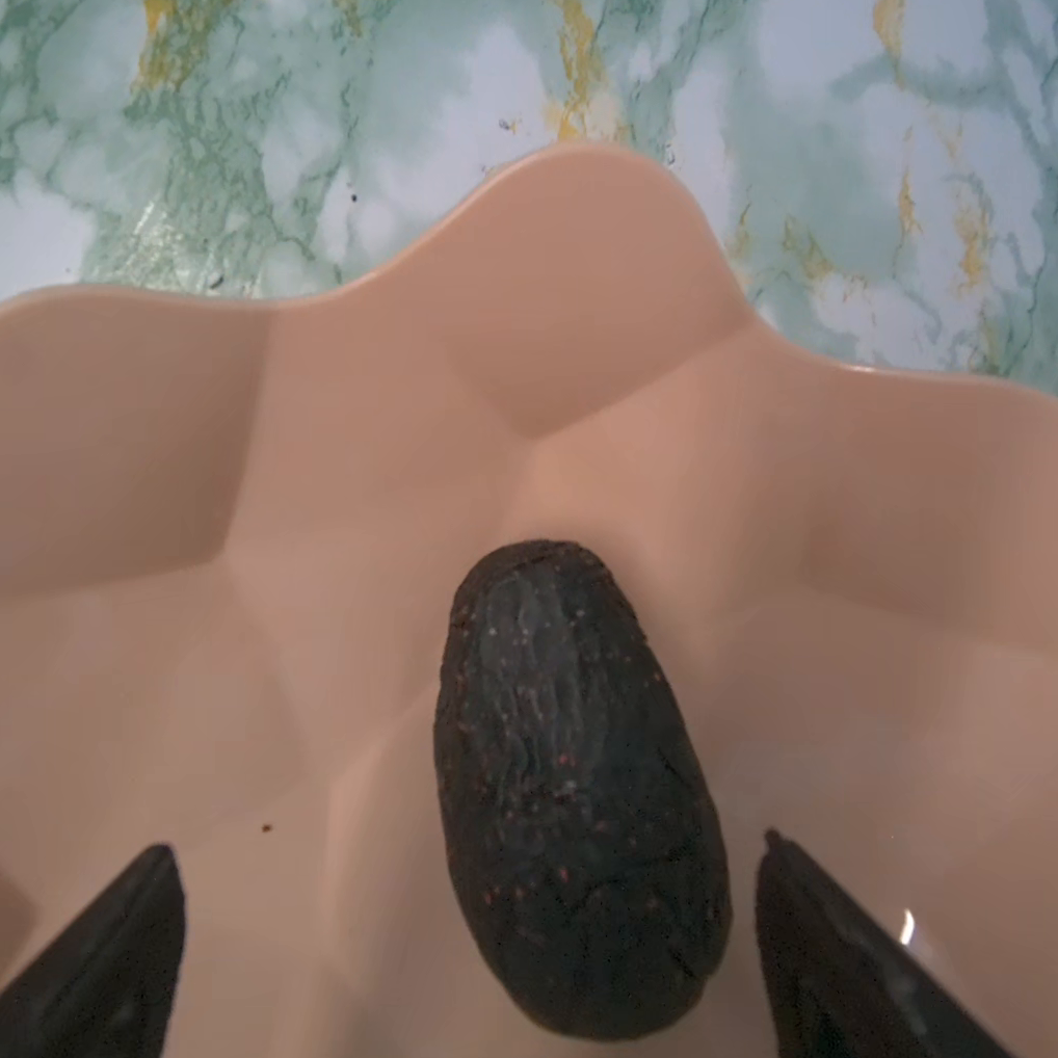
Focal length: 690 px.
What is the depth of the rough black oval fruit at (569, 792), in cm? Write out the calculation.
True span ~ 4.6 cm
Edges: (445, 836), (692, 749)
Span in pixels = sqrt((692 - 445)**2 + (836 - 749)**2) = 262 px
Distance = focal length * true span / span in pixels = 690 * 4.6 / 262 = 12.1 cm
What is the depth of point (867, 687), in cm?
15.1
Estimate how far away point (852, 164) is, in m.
0.20
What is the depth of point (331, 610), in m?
0.15
